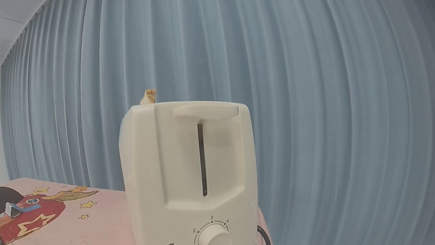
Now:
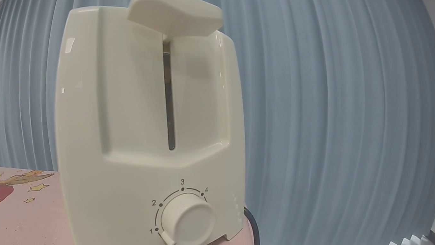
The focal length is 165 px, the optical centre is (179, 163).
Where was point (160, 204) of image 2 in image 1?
[198, 231]
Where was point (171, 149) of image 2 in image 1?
[204, 195]
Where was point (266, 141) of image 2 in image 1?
[291, 154]
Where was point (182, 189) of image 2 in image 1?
[212, 221]
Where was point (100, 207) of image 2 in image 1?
[162, 233]
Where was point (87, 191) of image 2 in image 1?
[155, 225]
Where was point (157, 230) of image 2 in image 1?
out of view
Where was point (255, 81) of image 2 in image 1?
[279, 95]
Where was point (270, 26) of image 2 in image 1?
[290, 38]
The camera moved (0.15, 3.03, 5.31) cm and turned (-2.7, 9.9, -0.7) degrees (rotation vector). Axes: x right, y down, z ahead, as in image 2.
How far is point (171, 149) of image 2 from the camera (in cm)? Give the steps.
Match in image 1: (204, 195)
Lens distortion: small
With the camera's turn undone = (204, 195) rotated by (2.7, -9.9, 0.7) degrees = (175, 187)
Shift in y = 187 − 149 = 38 px
Pixels from centre = 187 − 163 = 24 px
Depth = (focal length × move down − pixels from centre × move ahead) ÷ shift = (165 × 3.03 − 24 × 5.31) ÷ 38 = (499.95 − 127.44) ÷ 38 = 372.51 ÷ 38 = 9.8 cm
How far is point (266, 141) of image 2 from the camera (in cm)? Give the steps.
Match in image 1: (291, 154)
Lens distortion: too large to triangulate
Depth ≈ 69.2 cm
